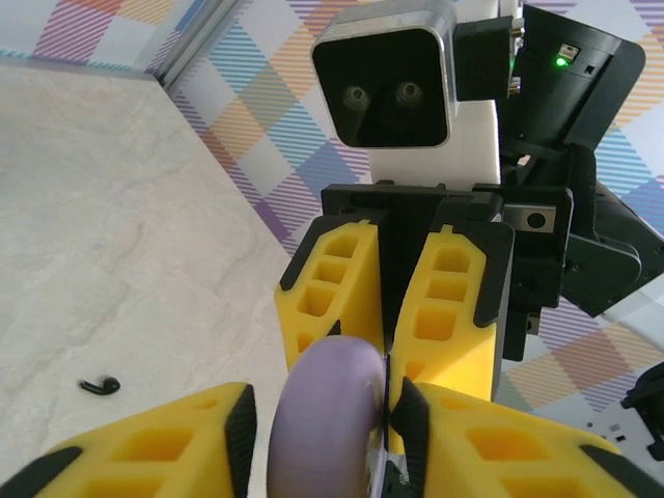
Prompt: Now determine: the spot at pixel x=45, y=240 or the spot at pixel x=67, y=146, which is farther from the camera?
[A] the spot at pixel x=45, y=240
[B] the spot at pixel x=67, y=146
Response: B

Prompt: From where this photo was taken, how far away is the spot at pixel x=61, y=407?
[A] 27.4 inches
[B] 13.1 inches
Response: B

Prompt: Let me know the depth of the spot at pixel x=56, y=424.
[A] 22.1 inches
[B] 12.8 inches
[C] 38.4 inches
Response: B

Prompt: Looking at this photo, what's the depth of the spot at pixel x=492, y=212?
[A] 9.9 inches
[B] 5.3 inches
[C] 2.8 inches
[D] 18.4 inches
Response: B

